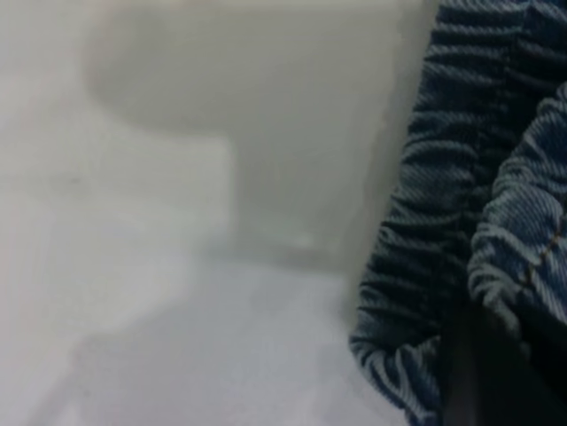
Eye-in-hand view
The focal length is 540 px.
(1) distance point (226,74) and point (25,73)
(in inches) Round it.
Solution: 2in
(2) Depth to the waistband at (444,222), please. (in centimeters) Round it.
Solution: Estimated at 13cm.
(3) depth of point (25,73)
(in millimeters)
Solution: Roughly 125mm.
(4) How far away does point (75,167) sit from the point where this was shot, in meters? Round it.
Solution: 0.13m.
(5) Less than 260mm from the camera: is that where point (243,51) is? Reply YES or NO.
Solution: YES
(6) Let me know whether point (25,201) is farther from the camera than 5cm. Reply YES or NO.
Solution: YES
